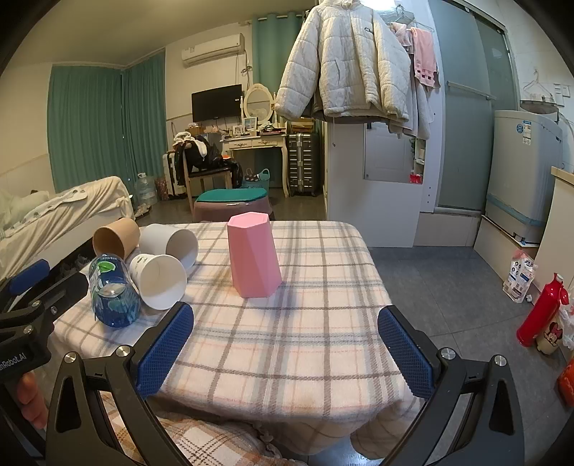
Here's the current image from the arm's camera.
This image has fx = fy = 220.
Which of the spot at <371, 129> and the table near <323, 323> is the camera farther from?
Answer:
the spot at <371, 129>
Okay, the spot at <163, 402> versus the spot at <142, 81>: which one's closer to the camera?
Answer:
the spot at <163, 402>
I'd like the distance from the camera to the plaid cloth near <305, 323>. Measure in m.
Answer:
0.24 m
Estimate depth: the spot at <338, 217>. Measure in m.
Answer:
1.35 m
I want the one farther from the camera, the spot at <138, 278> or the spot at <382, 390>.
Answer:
the spot at <138, 278>
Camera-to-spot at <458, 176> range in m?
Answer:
1.12 m
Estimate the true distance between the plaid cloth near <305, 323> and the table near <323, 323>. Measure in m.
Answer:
0.02 m
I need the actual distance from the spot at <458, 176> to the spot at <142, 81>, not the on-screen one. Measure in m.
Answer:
4.35 m
